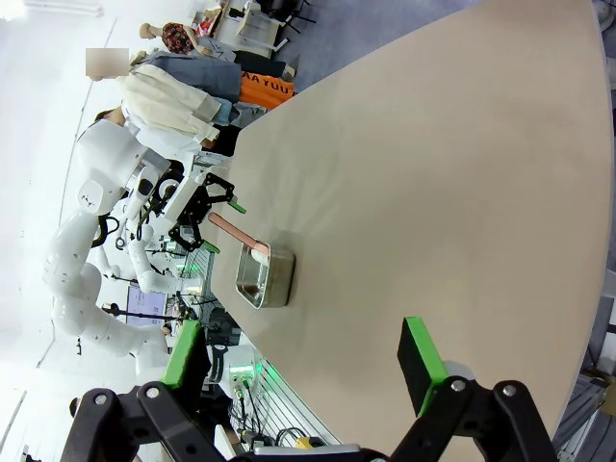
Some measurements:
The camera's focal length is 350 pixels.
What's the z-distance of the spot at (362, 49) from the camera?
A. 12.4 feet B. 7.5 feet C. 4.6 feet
B

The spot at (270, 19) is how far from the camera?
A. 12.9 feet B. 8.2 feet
A

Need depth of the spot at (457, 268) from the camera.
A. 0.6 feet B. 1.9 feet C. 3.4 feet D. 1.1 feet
D

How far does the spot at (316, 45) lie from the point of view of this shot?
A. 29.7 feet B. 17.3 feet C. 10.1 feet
C

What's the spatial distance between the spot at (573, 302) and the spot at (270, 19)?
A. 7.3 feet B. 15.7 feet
B

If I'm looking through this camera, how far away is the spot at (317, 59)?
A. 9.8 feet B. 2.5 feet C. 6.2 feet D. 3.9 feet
A

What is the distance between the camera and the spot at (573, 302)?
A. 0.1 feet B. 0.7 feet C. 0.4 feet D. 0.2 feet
B

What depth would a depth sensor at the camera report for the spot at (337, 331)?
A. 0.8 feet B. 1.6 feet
B

